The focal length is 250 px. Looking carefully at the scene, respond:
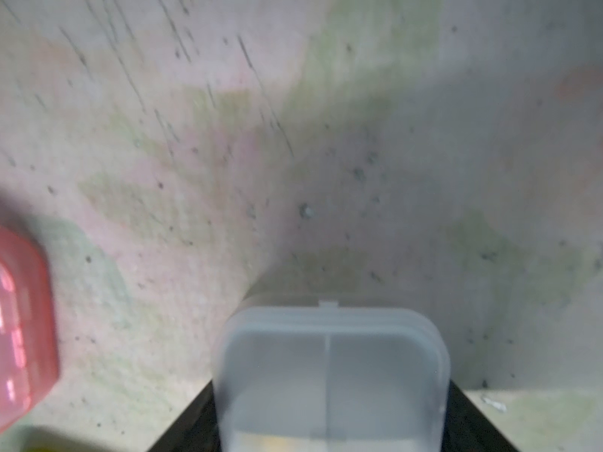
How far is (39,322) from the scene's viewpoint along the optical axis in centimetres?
9.8

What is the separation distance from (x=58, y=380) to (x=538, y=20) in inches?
7.96

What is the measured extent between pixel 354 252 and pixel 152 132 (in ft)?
0.239

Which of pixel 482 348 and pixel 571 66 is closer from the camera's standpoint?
pixel 571 66

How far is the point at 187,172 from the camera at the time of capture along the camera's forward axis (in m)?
0.085

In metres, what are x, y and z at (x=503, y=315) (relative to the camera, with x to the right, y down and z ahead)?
(0.070, 0.029, 0.082)

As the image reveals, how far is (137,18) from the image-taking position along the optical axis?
7.6 centimetres

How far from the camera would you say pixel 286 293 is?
0.090m

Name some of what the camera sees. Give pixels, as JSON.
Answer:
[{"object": "clear-lidded pillbox", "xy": [329, 372]}]

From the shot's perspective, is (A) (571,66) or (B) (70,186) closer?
(A) (571,66)

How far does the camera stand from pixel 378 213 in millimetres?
80

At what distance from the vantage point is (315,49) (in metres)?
0.072

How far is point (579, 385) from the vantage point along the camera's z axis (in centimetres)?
8.5

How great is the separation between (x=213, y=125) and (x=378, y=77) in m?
0.050

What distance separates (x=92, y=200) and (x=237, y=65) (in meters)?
0.064

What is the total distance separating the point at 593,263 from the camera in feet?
0.244

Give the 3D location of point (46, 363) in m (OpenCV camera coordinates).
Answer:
(-0.096, 0.049, 0.103)
